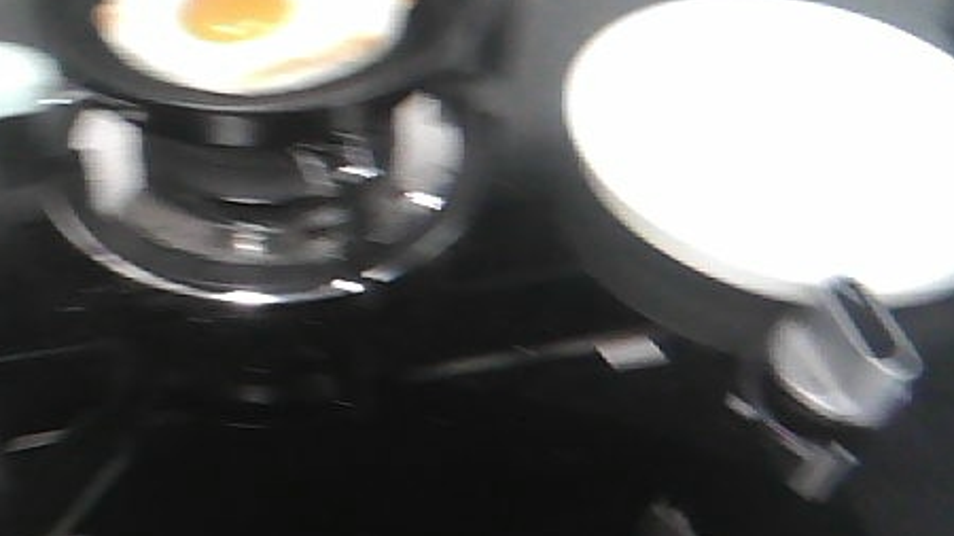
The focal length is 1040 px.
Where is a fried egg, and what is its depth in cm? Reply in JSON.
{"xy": [255, 11], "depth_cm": 36.6}
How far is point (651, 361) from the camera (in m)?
0.367
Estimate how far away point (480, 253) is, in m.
0.400
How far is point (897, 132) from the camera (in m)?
0.445
